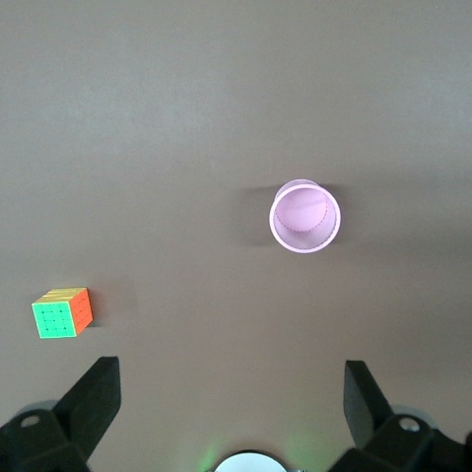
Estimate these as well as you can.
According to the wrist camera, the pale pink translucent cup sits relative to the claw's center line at 2 in up.
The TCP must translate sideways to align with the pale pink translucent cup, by 3 in to the right.
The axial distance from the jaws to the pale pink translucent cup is 17 in.
